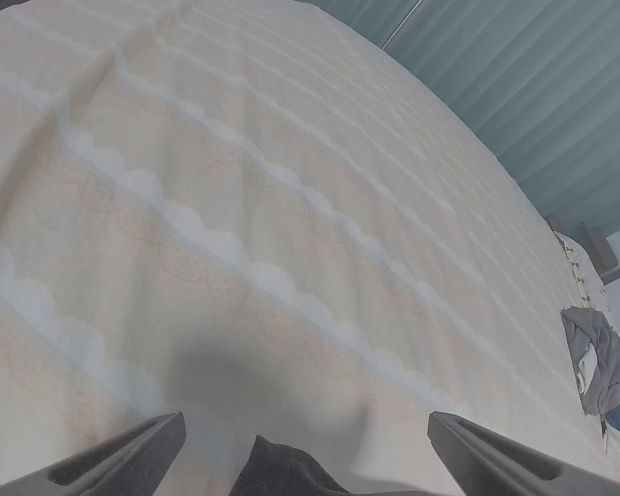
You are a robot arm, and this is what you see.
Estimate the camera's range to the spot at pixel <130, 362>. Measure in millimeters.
Around 85 millimeters.
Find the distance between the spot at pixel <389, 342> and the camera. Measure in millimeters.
Roughly 155 millimeters from the viewpoint.
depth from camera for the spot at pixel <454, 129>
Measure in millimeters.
Looks like 667 millimeters.
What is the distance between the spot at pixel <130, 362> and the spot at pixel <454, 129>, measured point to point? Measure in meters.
Straight line: 0.838 meters.
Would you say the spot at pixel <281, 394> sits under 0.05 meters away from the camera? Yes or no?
no
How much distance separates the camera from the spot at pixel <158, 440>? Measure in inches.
Maybe 2.5 inches.
